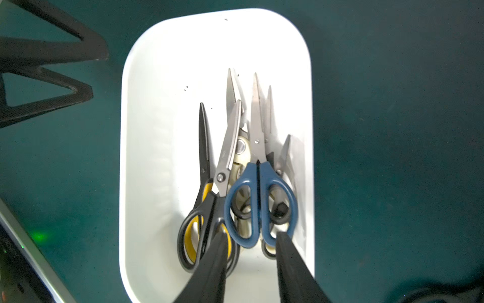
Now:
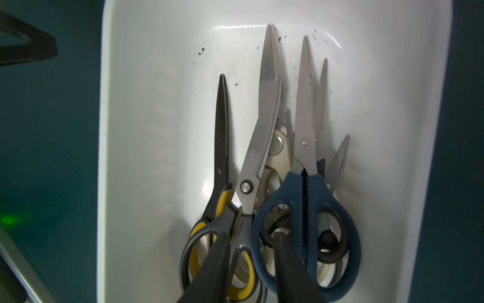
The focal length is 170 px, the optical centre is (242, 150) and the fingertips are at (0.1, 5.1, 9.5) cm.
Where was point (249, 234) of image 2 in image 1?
[224, 209]
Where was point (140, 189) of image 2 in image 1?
[145, 188]
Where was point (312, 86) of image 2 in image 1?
[260, 104]
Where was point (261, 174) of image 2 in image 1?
[230, 167]
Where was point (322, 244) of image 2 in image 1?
[278, 213]
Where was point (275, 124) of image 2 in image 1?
[238, 132]
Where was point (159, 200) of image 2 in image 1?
[160, 197]
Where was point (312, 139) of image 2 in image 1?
[262, 138]
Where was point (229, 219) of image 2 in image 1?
[210, 201]
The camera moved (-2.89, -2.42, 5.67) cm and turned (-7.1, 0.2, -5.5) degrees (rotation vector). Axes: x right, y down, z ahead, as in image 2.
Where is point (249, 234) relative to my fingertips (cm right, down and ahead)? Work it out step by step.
Match in image 1: (224, 209)
Lens distortion: small
Corrected for the turn = (224, 209) rotated by (7.1, -0.2, 5.5) degrees = (220, 184)
Disparity in y = 184 - 234 = -50 px
Pixels from centre = 184 - 150 = 34 px
Depth = (focal length * move down - pixels from centre * move ahead) / disparity = (170 * (-2.42) - 34 * 5.67) / (-50) = (-411.4 - 192.78) / (-50) = -604.18 / (-50) = 12.1 cm
Right of the camera ~ 0.5 cm
Down from the camera ~ 5.6 cm
Offset = (right, down, depth) - fingertips = (0.5, 5.6, 12.1) - (0.1, 5.1, 9.5) = (0.4, 0.5, 2.6) cm
Would closing now pinch that exact spot? no
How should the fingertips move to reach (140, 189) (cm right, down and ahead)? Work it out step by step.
Match in image 1: (145, 188)
Lens distortion: small
Corrected for the turn = (145, 188) rotated by (7.1, -0.2, 5.5) degrees = (144, 157)
Disparity in y = 157 - 189 = -32 px
Pixels from centre = 157 - 150 = 7 px
Depth = (focal length * move down - pixels from centre * move ahead) / disparity = (170 * (-2.42) - 7 * 5.67) / (-32) = (-411.4 - 39.69) / (-32) = -451.09 / (-32) = 14.1 cm
Right of the camera ~ -8.5 cm
Down from the camera ~ 3.0 cm
Offset = (right, down, depth) - fingertips = (-8.5, 3.0, 14.1) - (0.1, 5.1, 9.5) = (-8.6, -2.1, 4.6) cm
Would closing now pinch that exact spot? no
